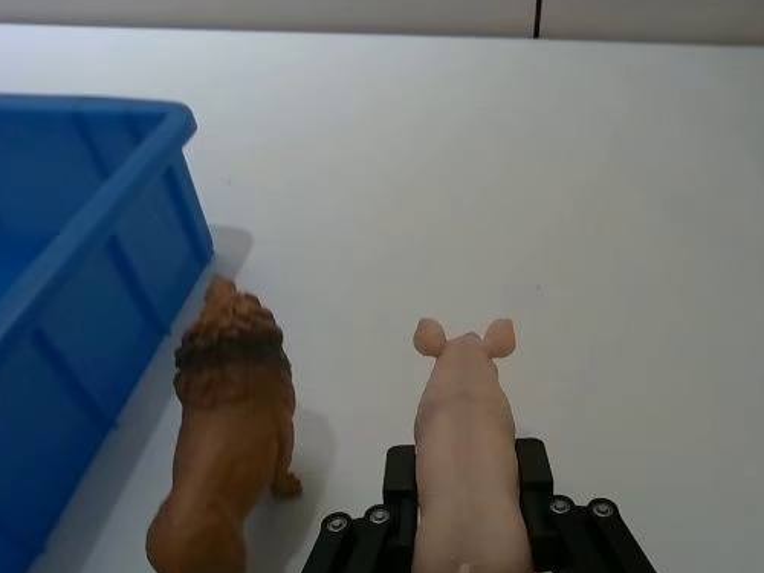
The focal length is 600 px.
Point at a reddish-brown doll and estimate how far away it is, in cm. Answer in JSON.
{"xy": [233, 448], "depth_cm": 16.1}
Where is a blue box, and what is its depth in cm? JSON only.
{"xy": [69, 280], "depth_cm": 18.9}
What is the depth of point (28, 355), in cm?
17.8
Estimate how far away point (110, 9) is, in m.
0.504
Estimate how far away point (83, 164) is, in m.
0.271
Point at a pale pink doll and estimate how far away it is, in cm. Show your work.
Position in the image: (465, 437)
Endpoints: (416, 455), (514, 449)
Span in the image = √((514 − 416)² + (455 − 449)²) = 98 px
Real span ≈ 2.5 cm
Depth = focal length × real span ÷ span in the image = 600 × 2.5 ÷ 98 = 15.3 cm
